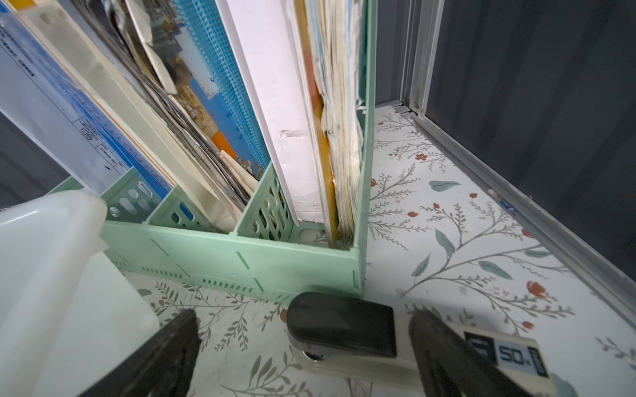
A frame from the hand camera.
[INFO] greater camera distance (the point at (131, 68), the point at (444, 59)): the point at (444, 59)
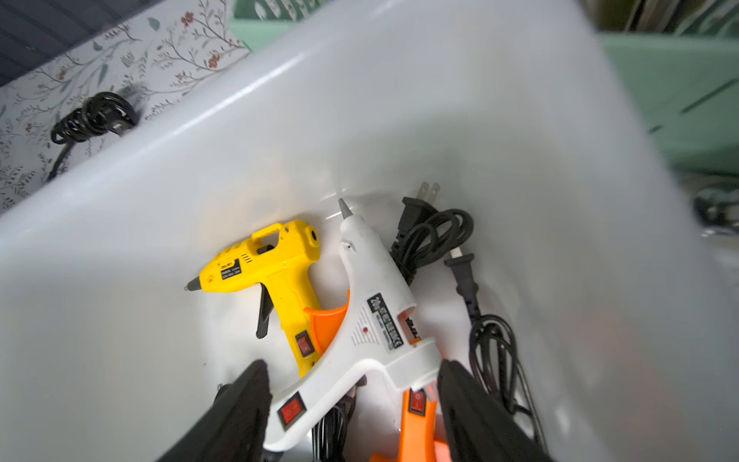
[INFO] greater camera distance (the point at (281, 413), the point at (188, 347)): the point at (188, 347)
